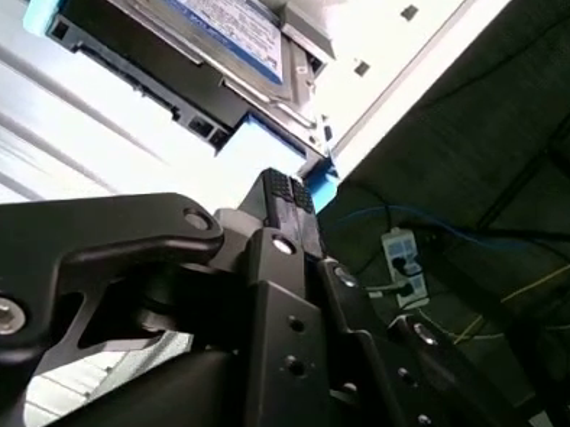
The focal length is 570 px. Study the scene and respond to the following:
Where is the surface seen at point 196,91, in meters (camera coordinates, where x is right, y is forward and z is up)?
(-0.030, 0.193, 0.041)

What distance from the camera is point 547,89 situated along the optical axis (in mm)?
1217

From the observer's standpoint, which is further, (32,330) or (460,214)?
(460,214)

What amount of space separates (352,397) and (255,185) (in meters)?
0.080

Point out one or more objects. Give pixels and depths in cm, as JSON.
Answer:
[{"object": "connector strip", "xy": [146, 81], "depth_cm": 19.1}]

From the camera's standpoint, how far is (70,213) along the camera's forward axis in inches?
3.72

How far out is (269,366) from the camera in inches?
3.15

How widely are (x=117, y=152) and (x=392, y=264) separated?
3.671 feet

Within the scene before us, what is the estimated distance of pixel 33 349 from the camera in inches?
2.68

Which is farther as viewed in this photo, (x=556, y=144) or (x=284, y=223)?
(x=556, y=144)

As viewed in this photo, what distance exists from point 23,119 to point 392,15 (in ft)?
0.766

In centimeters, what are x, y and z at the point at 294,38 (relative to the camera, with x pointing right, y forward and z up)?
(0.4, 29.4, 8.7)

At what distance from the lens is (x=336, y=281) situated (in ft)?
0.408

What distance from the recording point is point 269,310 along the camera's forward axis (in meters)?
0.093

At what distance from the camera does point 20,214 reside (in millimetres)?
87

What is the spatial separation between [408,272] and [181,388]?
1.386 metres

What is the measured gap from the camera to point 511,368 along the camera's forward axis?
1604mm

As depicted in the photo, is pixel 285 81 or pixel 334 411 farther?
pixel 285 81
